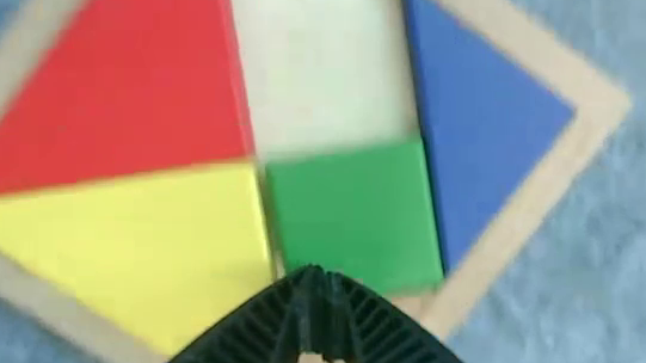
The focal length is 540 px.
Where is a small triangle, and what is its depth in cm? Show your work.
Position in the image: (491, 120)
Edge pixels: (423, 130), (568, 107)
Apparent size = √((568 − 423)² + (130 − 107)²) = 147 px
Actual size ≈ 3.1 cm
Distance = focal length × actual size ÷ apparent size = 540 × 3.1 ÷ 147 = 11.4 cm
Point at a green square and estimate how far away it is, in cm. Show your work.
Position in the image: (352, 213)
Edge pixels: (277, 237), (433, 212)
Apparent size = √((433 − 277)² + (237 − 212)²) = 158 px
Actual size ≈ 3.4 cm
Distance = focal length × actual size ÷ apparent size = 540 × 3.4 ÷ 158 = 11.6 cm
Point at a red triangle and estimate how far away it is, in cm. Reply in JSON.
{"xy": [135, 92], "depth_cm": 10.9}
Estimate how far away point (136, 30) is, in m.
0.108
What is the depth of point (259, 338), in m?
0.098
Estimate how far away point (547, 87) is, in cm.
11.4
